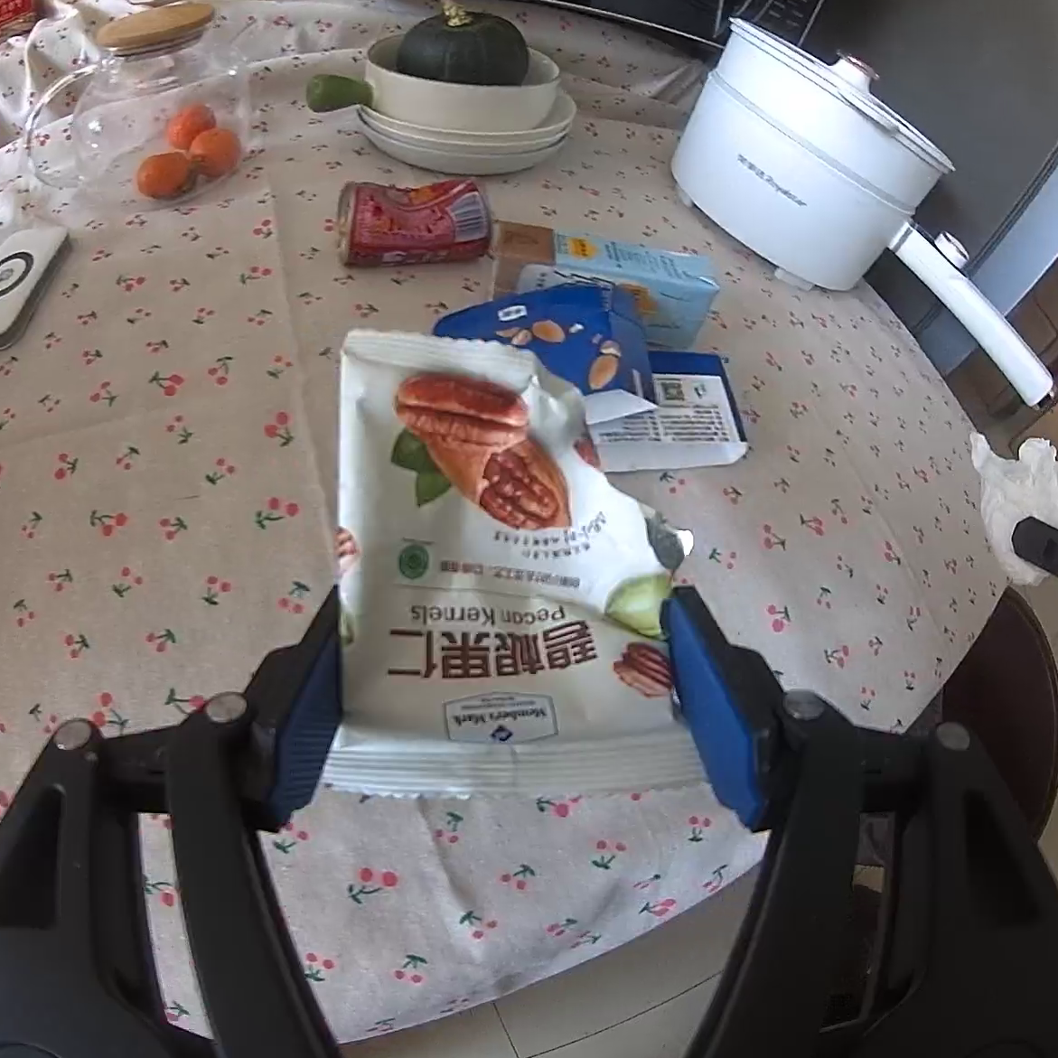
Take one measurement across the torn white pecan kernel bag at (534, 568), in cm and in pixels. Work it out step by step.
Real span ≈ 6.6 cm
Endpoints: (339, 560), (670, 574)
Span in pixels = √((670 - 339)² + (574 - 560)²) = 331 px
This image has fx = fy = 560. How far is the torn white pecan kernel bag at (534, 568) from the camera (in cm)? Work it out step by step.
Depth = focal length · real span / span in pixels = 560 · 6.6 / 331 = 11.2 cm
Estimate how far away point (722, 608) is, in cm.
23.9
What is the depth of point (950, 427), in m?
0.383
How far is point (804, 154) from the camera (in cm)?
32.8
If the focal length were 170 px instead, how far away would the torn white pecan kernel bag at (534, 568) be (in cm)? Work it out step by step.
Depth = focal length · real span / span in pixels = 170 · 6.6 / 331 = 3.4 cm
